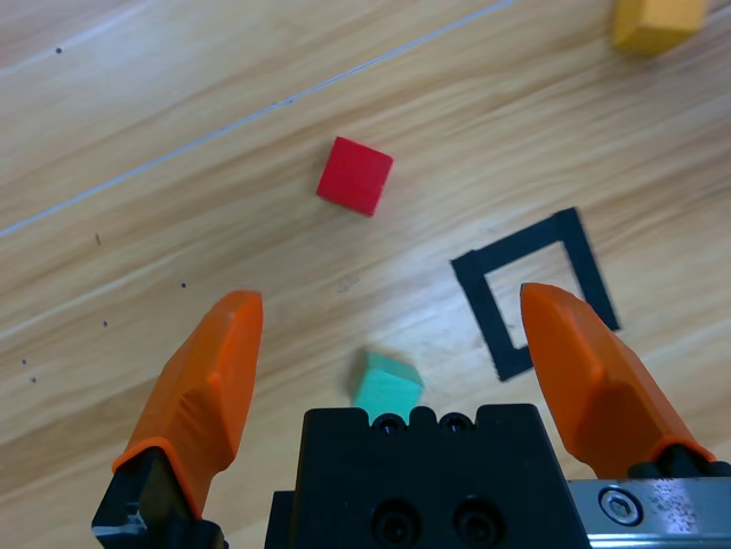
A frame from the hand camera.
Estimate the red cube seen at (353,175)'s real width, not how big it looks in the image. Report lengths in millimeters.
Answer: 41
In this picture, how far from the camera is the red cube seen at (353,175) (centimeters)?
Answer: 28.8
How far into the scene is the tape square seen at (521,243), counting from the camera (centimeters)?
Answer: 33.5
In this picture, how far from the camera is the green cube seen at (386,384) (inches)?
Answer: 11.9
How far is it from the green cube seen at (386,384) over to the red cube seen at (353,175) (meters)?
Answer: 0.140
